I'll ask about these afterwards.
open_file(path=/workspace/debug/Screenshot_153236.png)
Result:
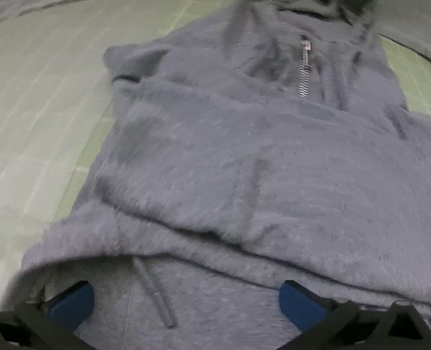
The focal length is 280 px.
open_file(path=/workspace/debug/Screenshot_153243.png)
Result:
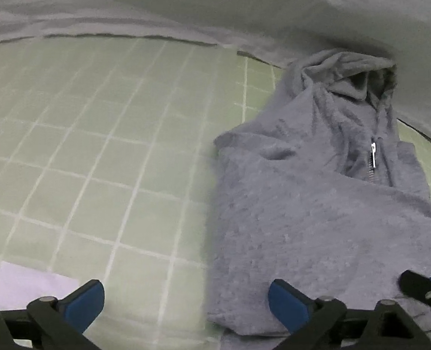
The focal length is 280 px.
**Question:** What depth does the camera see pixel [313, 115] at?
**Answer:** about 292 mm

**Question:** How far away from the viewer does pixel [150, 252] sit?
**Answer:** about 178 mm

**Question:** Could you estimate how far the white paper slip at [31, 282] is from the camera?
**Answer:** about 143 mm

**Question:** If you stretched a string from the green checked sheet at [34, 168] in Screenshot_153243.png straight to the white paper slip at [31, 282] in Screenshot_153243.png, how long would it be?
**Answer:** about 96 mm

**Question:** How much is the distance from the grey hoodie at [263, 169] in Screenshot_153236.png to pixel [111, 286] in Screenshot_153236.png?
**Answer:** about 116 mm

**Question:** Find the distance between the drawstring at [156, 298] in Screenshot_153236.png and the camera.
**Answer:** about 137 mm

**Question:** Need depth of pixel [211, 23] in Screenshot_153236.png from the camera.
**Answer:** about 243 mm

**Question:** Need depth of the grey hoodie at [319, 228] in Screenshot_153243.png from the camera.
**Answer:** about 206 mm

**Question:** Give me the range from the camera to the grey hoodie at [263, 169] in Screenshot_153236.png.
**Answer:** about 181 mm

